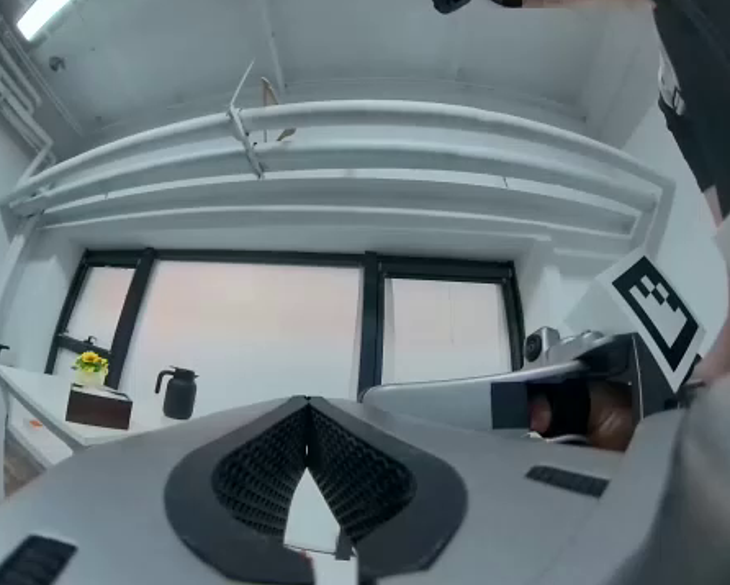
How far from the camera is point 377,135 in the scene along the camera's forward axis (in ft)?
3.800

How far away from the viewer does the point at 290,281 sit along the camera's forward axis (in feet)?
4.874

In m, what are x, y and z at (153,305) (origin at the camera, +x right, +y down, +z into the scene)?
(-1.500, 0.121, 1.366)

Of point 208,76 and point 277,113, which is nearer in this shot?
point 277,113

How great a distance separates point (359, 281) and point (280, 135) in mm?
920

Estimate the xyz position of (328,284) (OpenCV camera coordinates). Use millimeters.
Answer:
(-221, -49, 1490)

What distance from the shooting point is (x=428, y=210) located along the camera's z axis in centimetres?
135.8

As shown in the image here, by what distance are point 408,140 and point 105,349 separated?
2.459m

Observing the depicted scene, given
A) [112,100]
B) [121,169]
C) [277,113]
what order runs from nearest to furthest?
[277,113], [121,169], [112,100]

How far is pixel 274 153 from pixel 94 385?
1.546 meters

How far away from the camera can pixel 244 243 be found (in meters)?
1.411

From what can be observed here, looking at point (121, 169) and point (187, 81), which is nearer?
point (121, 169)

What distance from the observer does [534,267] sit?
136.6cm

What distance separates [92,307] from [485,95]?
12.004ft

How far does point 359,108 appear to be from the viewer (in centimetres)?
85.4

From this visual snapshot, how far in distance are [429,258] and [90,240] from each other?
2698 millimetres

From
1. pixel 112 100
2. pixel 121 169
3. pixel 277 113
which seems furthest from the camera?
pixel 112 100

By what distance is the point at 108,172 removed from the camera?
942mm

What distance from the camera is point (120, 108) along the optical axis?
1343 mm

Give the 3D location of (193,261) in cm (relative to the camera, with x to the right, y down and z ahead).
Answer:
(-121.9, -21.6, 149.2)

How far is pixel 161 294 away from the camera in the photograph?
140.1cm

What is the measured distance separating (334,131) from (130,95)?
2.328m

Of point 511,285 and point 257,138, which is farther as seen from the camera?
point 511,285
